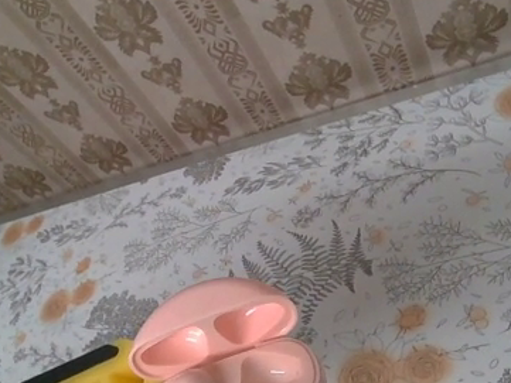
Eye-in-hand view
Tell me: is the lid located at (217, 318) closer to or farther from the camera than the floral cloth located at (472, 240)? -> closer
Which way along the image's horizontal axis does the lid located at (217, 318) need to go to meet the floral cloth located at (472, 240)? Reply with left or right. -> right
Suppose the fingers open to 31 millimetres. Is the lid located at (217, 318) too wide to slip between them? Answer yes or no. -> no
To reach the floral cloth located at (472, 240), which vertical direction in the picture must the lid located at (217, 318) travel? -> up
